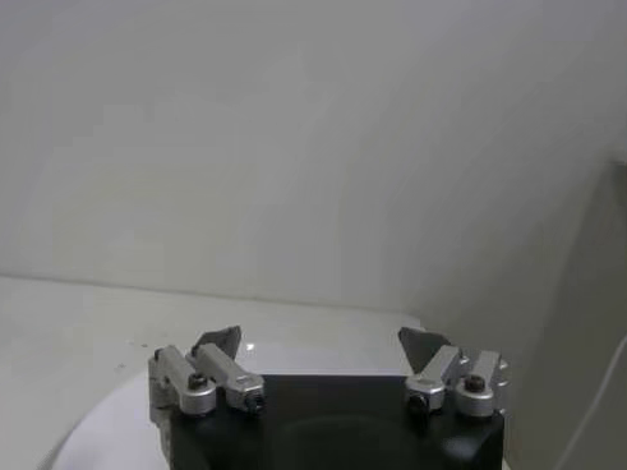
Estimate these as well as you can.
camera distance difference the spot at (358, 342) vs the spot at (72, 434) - 235 millimeters
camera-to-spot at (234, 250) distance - 617 millimeters
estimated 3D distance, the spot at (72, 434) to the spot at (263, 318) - 291 millimeters
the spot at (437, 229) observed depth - 621 millimeters
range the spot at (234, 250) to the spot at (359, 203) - 196 millimeters
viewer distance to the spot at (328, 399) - 154 millimeters
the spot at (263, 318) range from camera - 585 millimeters
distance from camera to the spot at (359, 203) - 605 millimeters
